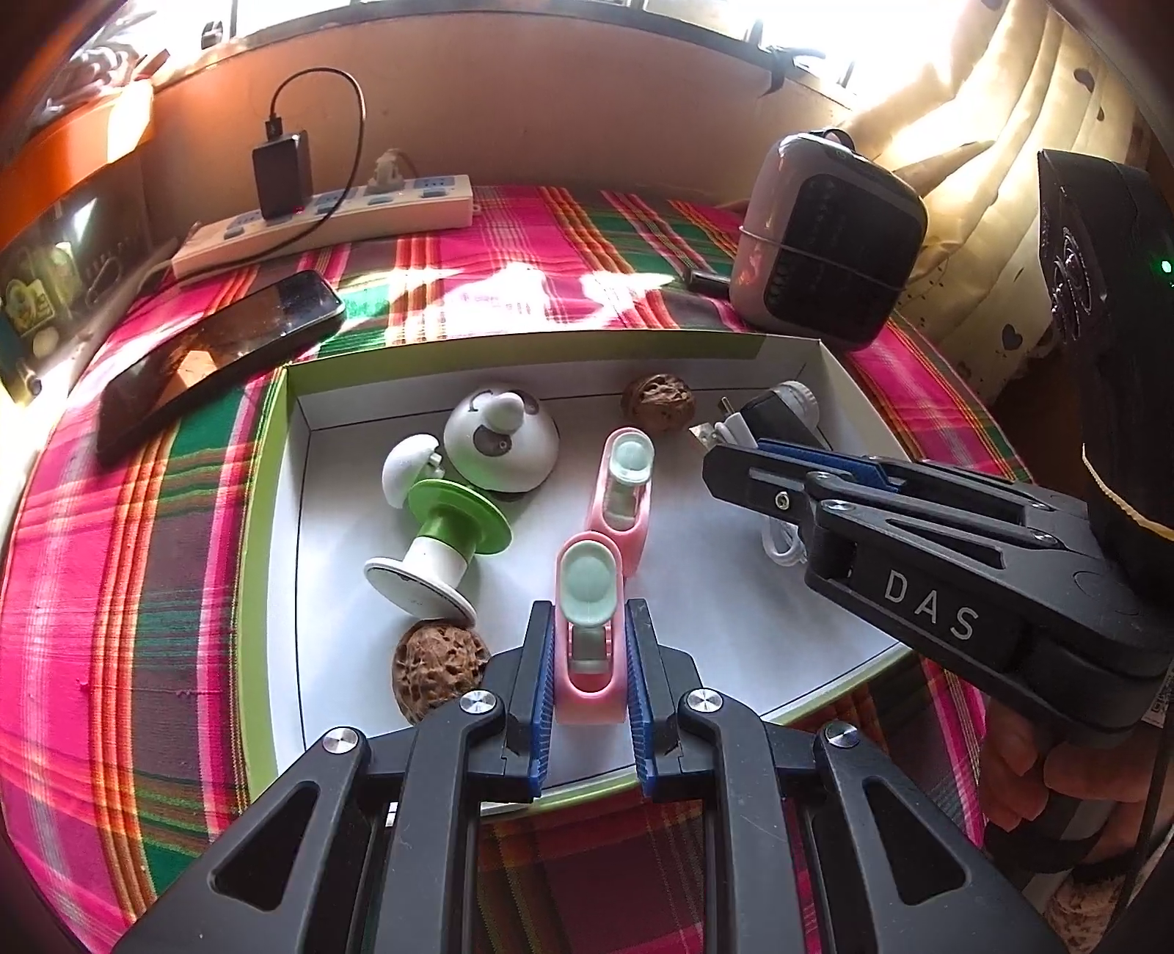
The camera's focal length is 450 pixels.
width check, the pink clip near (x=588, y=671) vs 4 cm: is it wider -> nope
